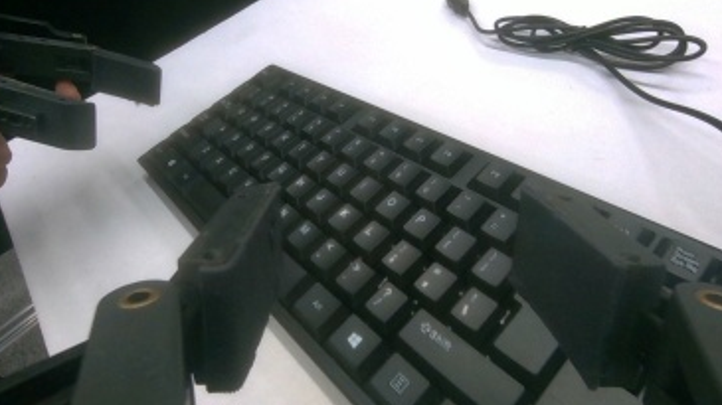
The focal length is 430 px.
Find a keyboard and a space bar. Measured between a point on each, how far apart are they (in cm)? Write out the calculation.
Keyboard: at (402, 309), depth: about 16.9 cm
Space bar: at (489, 390), depth: about 14.1 cm
Difference across the image: about 3.2 cm
Depth difference = 16.9 - 14.1 = 2.8 cm
Distance = sqrt(difference across the image^2 + depth difference^2) = sqrt(3.2^2 + 2.8^2) = 4.3 cm
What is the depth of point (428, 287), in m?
0.171
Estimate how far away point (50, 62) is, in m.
0.242
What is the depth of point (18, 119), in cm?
19.1
